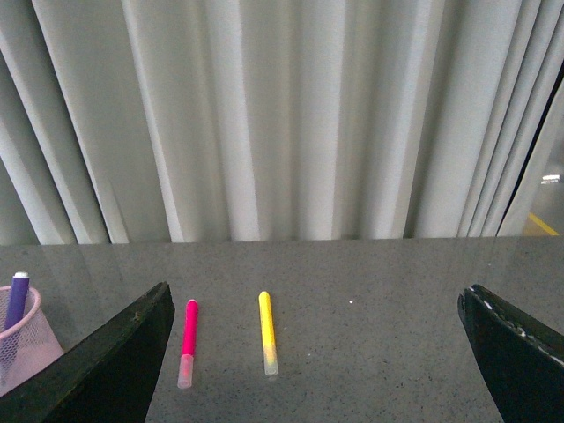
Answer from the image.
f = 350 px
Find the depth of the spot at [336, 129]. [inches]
22.2

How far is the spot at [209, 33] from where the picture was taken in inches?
20.6

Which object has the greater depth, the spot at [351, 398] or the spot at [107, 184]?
spot at [107, 184]

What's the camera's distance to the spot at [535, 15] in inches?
18.0

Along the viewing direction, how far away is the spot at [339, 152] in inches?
22.9

